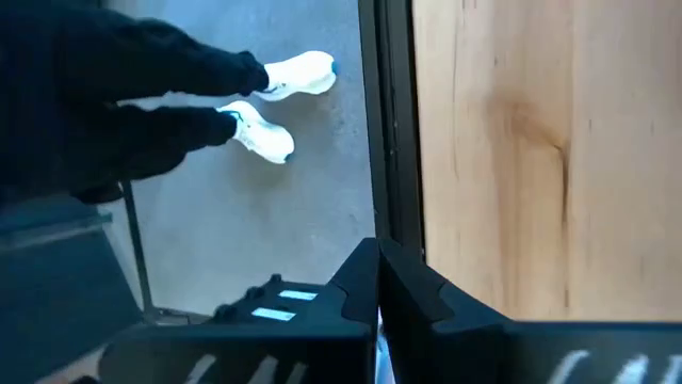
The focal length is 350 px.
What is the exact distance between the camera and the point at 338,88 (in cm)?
112.7

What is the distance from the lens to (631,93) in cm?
10.7

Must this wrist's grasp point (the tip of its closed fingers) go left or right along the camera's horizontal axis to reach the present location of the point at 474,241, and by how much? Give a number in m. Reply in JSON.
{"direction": "right", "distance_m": 0.039}

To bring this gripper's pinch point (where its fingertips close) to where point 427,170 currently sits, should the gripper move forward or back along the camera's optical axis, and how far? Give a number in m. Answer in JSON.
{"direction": "forward", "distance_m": 0.029}

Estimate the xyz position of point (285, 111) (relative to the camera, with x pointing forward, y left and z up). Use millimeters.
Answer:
(1232, 221, 289)

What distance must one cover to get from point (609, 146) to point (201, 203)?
5.135ft

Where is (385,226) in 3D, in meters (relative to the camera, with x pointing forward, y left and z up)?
(0.150, -0.016, -0.015)

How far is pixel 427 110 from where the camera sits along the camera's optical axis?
0.441ft

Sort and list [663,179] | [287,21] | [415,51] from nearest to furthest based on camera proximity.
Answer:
[663,179]
[415,51]
[287,21]

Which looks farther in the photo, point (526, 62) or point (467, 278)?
point (467, 278)

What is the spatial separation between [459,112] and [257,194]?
1286 millimetres

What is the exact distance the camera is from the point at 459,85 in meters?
0.13

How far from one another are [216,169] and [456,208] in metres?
1.42

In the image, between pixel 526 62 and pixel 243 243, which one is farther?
pixel 243 243

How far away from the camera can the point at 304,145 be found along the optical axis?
1220 mm

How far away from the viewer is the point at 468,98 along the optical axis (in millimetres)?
127

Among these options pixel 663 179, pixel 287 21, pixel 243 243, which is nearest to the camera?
pixel 663 179

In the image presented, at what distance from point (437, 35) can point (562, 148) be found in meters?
0.06

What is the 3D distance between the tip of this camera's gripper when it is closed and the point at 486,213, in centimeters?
4.9

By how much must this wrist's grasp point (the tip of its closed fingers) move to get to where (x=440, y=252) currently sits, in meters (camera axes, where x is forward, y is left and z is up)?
(0.032, -0.027, -0.006)

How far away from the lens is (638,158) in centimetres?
10.9

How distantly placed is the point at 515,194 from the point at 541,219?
12 millimetres

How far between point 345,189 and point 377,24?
3.419ft

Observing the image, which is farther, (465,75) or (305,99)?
(305,99)

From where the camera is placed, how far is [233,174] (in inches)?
54.79

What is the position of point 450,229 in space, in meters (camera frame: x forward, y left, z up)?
(0.138, -0.041, -0.015)

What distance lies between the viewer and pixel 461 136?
5.13 inches
